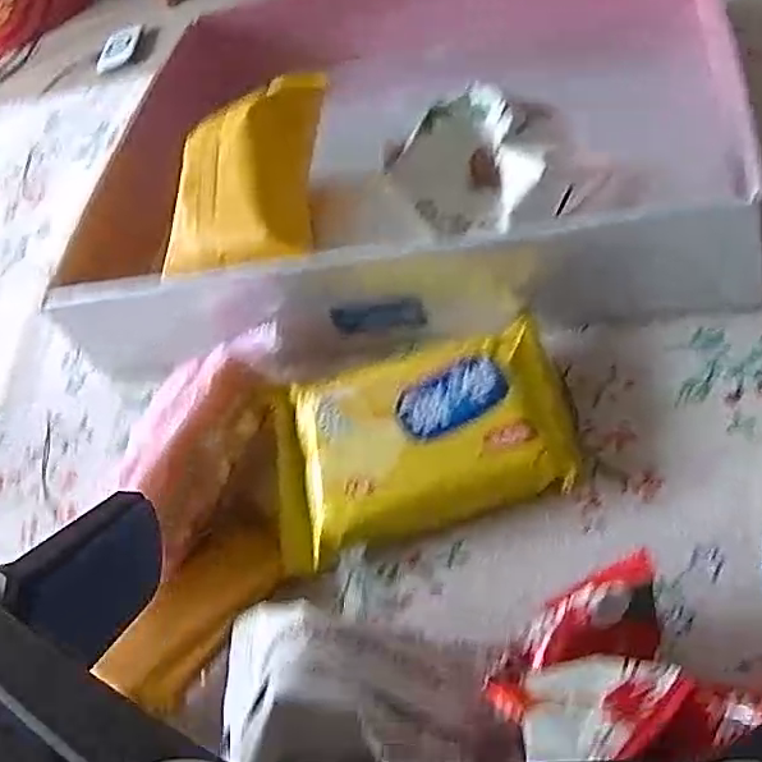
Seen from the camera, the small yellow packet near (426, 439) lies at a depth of 26.4 centimeters.
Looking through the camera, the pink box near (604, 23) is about 42.5 centimeters away.
